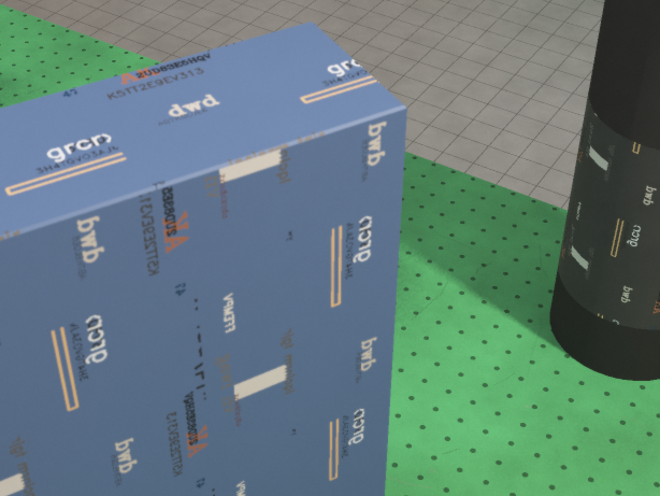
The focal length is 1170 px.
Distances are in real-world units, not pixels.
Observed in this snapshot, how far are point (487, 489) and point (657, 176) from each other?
17.7 centimetres

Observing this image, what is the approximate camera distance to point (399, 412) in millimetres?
631

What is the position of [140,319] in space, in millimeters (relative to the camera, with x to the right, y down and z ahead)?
(-51, 19, 314)

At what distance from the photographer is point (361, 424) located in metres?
0.396

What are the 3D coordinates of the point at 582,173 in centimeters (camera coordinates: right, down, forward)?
(13.0, -3.8, 60.1)

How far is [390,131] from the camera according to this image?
1.054 feet

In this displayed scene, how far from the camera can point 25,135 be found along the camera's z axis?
1.007 feet

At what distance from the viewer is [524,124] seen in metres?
2.103

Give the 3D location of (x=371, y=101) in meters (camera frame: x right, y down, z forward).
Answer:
(0.011, -0.040, 0.320)

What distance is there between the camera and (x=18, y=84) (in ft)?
2.857

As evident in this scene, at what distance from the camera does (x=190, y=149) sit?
303 millimetres

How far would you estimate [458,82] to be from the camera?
2.206 metres

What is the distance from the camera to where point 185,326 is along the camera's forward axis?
1.065ft

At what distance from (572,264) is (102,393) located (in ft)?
1.200
